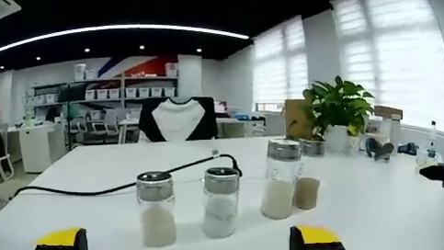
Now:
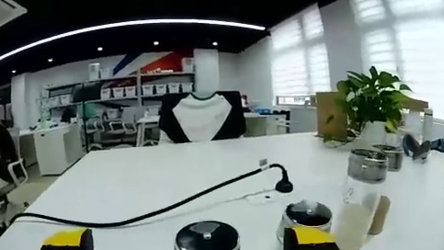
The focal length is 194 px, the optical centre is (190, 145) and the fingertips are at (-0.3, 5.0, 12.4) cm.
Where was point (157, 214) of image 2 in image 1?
[127, 187]
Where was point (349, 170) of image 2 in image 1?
[272, 152]
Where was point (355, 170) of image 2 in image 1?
[272, 152]
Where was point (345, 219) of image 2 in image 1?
[273, 193]
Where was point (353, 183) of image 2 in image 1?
[275, 163]
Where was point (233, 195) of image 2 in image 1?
[190, 177]
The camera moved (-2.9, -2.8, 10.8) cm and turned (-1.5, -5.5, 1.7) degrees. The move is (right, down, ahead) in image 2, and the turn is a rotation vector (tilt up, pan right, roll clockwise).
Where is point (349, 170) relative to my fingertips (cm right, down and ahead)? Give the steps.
Same point in image 1: (272, 152)
Lens distortion: too large to triangulate
Depth by eye ≈ 15.8 cm
Right of the camera ≈ 17.6 cm
Down from the camera ≈ 2.8 cm
From the fingertips = (right, down, depth) - fingertips = (17.6, 2.8, 15.8) - (-0.3, 5.0, 12.4) = (17.9, -2.2, 3.4) cm
If I closed now, would that point be between the fingertips? no
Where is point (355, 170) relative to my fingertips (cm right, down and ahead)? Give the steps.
Same point in image 1: (272, 152)
Lens distortion: too large to triangulate
Depth by eye ≈ 14.7 cm
Right of the camera ≈ 17.4 cm
Down from the camera ≈ 2.7 cm
From the fingertips = (right, down, depth) - fingertips = (17.4, 2.7, 14.7) - (-0.3, 5.0, 12.4) = (17.7, -2.3, 2.3) cm
If I closed now, would that point be between the fingertips? no
